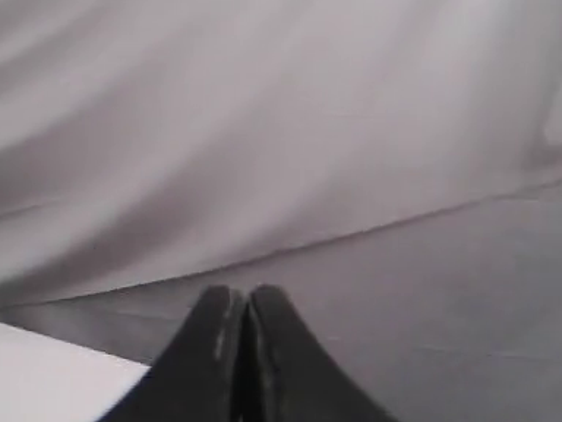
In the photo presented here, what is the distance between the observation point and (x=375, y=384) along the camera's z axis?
1.221 metres

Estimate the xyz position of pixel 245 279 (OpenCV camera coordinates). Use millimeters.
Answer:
(-63, 118, 1256)

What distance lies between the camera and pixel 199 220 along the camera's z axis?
1244 millimetres

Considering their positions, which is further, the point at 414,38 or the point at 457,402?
the point at 457,402

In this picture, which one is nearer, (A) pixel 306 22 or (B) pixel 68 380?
(B) pixel 68 380

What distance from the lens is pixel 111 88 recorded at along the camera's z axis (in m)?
1.209

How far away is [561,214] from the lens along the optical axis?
42.85 inches

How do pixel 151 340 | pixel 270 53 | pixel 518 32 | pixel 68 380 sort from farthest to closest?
pixel 151 340 → pixel 270 53 → pixel 518 32 → pixel 68 380

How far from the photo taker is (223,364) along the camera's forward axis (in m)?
0.089

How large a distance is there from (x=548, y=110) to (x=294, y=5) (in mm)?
406

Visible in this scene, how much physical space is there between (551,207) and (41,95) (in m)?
0.852

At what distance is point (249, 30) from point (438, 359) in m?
0.604

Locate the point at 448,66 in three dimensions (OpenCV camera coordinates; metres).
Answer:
(0.249, -0.216, 1.088)

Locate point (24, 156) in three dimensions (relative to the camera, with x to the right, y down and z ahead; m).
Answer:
(-0.463, -0.099, 1.272)

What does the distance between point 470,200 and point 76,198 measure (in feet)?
2.209

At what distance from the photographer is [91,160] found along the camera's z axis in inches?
49.31

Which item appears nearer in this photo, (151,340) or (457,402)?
(457,402)

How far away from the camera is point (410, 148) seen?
1.127 m

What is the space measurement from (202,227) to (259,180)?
13.8 cm

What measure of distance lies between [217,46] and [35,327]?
2.174ft

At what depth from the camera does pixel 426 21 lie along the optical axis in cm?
108.4

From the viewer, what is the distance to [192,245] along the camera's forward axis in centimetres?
126.2

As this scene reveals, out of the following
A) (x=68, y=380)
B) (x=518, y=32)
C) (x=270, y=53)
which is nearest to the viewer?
(x=68, y=380)
